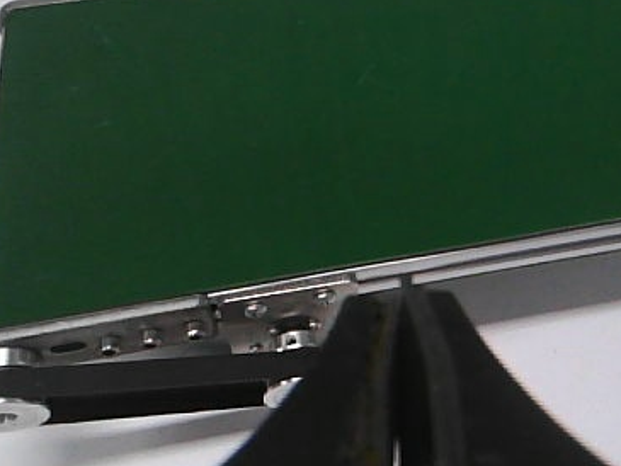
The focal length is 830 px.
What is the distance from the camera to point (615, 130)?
315mm

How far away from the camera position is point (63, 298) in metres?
0.300

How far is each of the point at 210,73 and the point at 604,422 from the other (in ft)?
0.699

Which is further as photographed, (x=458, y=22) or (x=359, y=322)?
(x=458, y=22)

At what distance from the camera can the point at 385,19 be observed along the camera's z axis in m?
0.353

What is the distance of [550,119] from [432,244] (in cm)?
7.4

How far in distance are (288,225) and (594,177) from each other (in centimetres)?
11.6

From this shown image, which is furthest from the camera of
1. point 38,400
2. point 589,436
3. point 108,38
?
point 108,38

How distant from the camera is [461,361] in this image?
0.094 metres

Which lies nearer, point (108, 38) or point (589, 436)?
point (589, 436)

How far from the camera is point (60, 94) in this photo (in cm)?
34.6

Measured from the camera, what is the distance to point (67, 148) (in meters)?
0.333

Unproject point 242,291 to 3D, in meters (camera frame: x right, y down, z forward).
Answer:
(-0.023, 0.020, 0.296)

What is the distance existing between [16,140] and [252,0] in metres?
0.113

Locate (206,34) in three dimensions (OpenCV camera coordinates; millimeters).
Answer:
(-44, -85, 356)

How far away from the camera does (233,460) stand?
0.076 meters

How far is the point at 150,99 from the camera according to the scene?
34.2cm

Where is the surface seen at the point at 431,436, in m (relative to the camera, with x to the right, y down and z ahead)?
(0.013, 0.021, 0.088)

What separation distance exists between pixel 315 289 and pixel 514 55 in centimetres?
13.2

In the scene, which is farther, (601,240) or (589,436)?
(589,436)

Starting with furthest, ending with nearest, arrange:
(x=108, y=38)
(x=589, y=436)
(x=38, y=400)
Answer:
1. (x=108, y=38)
2. (x=589, y=436)
3. (x=38, y=400)

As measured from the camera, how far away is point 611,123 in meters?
0.317

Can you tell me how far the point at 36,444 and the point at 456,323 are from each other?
11.17 inches
